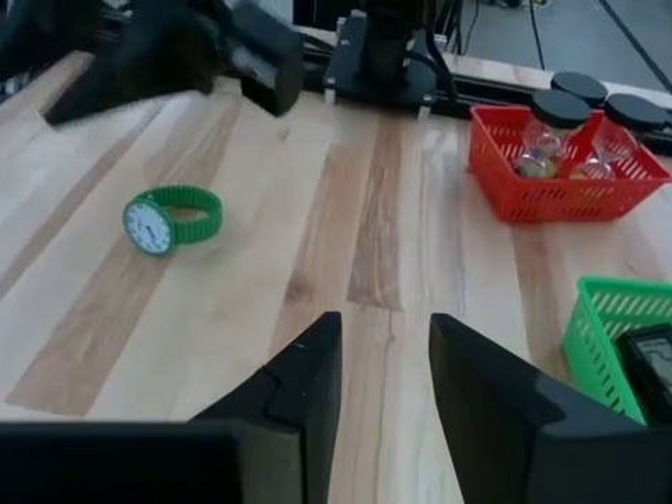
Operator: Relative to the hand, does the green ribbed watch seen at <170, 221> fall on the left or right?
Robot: left
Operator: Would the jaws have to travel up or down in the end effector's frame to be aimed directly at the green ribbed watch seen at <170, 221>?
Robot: down
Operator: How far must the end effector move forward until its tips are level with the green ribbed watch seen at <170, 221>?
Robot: 21 cm
